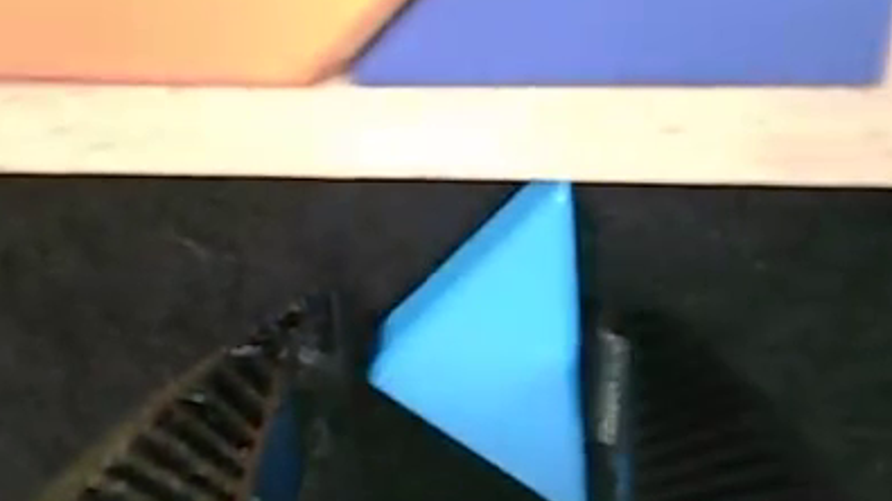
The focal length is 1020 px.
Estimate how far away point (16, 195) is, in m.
0.129
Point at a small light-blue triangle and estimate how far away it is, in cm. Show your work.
Pixel: (500, 350)
Endpoints: (372, 359), (580, 349)
Span in pixels = sqrt((580 - 372)^2 + (359 - 349)^2) = 208 px
Actual span ≈ 2.6 cm
Distance from the camera = focal length * actual span / span in pixels = 1020 * 2.6 / 208 = 12.8 cm
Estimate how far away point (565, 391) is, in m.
0.130
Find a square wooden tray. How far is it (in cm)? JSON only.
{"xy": [380, 132], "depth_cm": 11.7}
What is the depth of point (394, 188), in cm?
12.2
